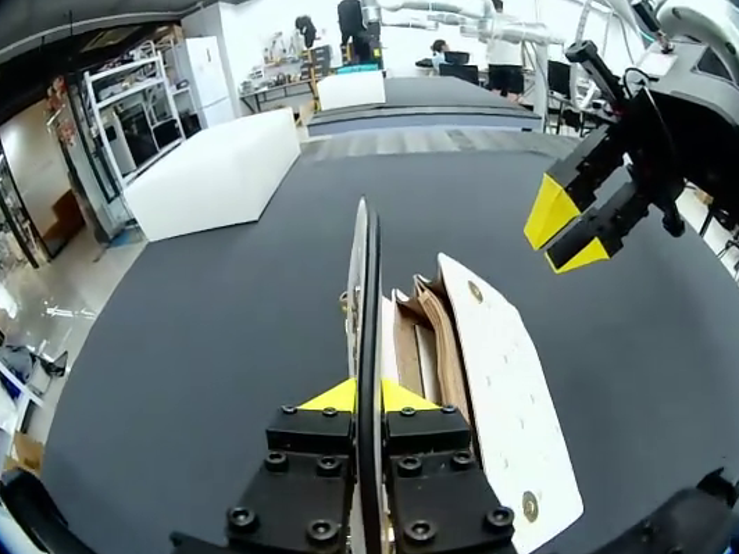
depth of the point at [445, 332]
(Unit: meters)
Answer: 0.166 m.
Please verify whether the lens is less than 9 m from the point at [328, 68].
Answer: Yes.
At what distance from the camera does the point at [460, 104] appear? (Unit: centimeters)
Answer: 113.3 cm.
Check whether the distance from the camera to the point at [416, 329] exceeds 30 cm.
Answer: No.
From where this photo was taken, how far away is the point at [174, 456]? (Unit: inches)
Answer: 8.5 in.
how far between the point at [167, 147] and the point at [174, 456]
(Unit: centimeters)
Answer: 365.3 cm.
